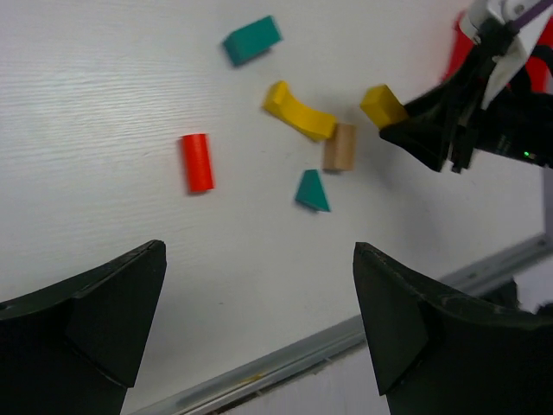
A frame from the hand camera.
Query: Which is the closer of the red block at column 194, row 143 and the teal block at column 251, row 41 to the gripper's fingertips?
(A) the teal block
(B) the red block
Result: B
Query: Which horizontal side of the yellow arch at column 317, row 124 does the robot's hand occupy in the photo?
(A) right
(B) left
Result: B
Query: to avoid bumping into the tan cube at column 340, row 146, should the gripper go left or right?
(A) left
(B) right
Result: A
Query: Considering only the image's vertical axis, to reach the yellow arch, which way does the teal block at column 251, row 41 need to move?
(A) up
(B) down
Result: B
